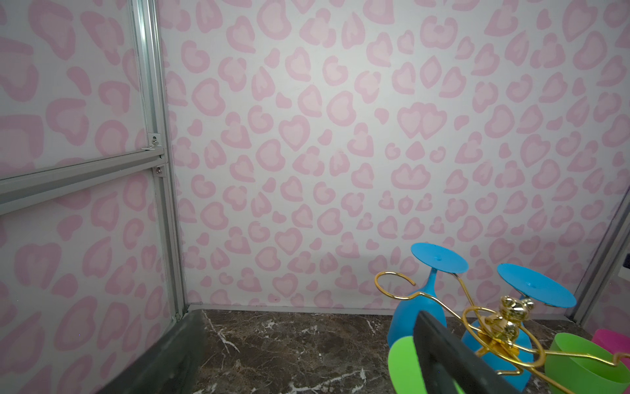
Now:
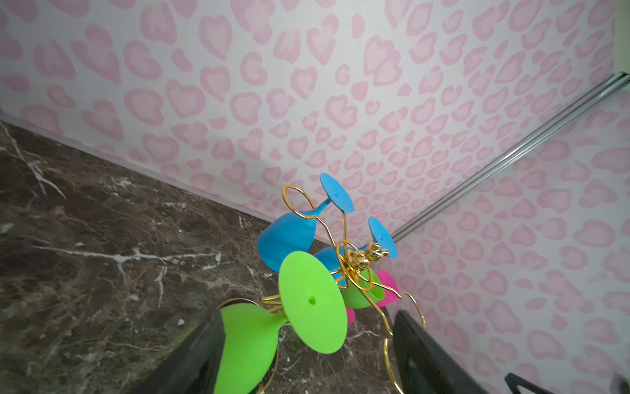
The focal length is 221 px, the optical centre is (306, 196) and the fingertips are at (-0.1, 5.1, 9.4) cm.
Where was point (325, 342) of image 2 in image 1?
out of view
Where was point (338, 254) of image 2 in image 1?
[472, 328]
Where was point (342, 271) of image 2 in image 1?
[487, 349]
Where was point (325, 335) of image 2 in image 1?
out of view
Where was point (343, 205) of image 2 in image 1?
[450, 267]
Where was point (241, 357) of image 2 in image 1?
out of view
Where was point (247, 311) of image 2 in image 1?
out of view
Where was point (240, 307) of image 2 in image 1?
out of view
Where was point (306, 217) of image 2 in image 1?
[410, 297]
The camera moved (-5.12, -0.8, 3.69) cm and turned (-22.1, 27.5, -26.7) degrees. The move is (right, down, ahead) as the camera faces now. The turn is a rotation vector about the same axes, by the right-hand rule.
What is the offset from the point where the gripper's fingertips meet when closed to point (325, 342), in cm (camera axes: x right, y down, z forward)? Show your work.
In image 1: out of view, so can't triangulate
Estimated depth ≈ 16.0 cm
Right of the camera ≈ 1.4 cm
Down from the camera ≈ 9.9 cm
From the fingertips = (right, down, depth) - fingertips = (1.4, 9.9, 16.0) - (-0.1, 5.1, 9.4) = (1.5, 4.8, 6.6) cm
Between the fingers? no
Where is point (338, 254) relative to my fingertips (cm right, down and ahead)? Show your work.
In image 1: (472, 328)
Lens distortion: small, but non-square pixels can throw off triangulation
Estimated depth ≈ 27.5 cm
Right of the camera ≈ 4.0 cm
Down from the camera ≈ 6.8 cm
From the fingertips = (right, down, depth) - fingertips = (4.0, 6.8, 27.5) - (-0.1, 5.1, 9.4) = (4.1, 1.7, 18.1) cm
Between the fingers? no
